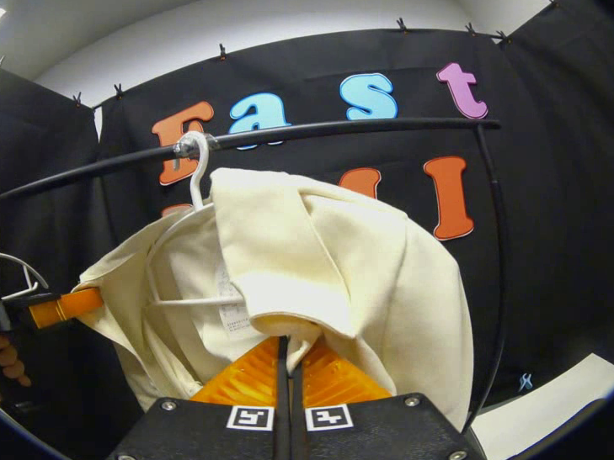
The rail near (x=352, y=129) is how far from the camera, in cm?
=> 28.9 cm
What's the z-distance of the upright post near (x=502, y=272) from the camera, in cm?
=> 34.8 cm
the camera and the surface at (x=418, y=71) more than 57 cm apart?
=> Yes
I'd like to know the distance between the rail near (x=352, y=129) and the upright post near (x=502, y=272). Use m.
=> 0.346 m
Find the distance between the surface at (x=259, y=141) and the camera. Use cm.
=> 26.6 cm
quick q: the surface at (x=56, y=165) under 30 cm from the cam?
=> No
